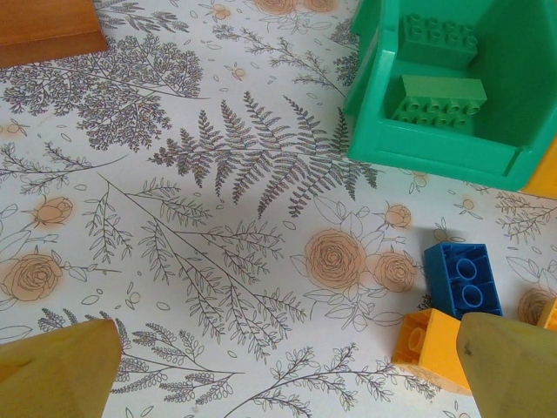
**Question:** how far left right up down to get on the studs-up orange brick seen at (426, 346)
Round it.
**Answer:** 0.07 m right and 0.07 m down

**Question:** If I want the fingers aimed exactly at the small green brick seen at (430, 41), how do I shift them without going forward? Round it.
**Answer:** 0.12 m right and 0.08 m up

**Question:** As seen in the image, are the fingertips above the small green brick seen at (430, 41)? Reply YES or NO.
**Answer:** NO

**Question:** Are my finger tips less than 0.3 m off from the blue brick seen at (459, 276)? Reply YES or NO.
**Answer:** YES

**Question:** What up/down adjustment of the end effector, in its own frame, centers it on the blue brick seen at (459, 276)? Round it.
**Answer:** 0.05 m down

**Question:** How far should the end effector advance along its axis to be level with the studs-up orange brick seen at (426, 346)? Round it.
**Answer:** Around 0.06 m

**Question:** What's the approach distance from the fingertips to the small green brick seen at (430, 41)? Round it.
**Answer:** Around 0.24 m

